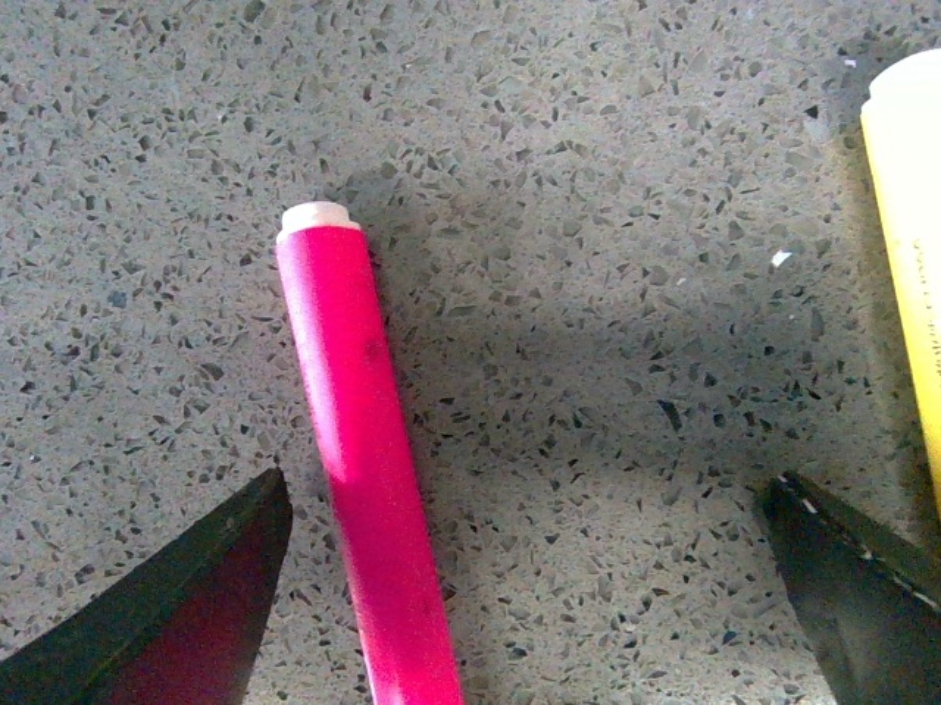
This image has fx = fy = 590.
[request] what's the forward distance to the yellow marker from the fingertips along the tool axis
[reply] Approximately 0.8 inches.
[request] Give the two-axis move, ignoring depth, that centers the gripper on the pink pen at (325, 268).
[reply] 1.3 inches left, 1.3 inches up.
[request] How far should the fingers shift up or down, in the wrist frame, to be in line with the yellow marker?
[reply] 2.3 inches up.
[request] So is the yellow marker left of the fingers, or right of them?
[reply] Right.
[request] From the fingertips, how far forward (along the gripper axis) is the pink pen?
[reply] Approximately 0.6 inches.
